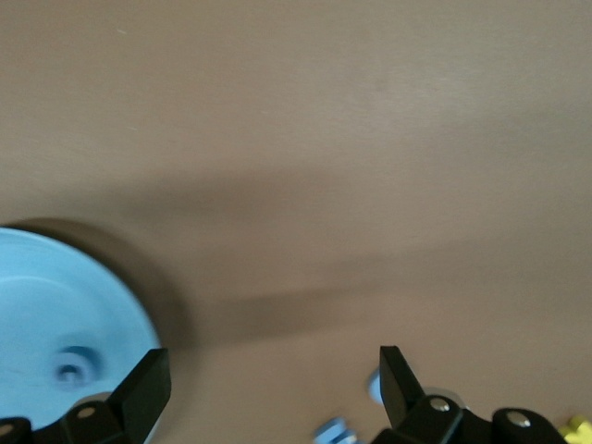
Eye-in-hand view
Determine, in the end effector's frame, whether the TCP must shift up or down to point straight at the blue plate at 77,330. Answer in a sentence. In the gripper's own frame, pointing straight at the blue plate at 77,330 requires the gripper to move down.
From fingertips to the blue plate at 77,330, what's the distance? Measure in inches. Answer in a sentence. The distance separating the blue plate at 77,330 from the fingertips is 7 inches.
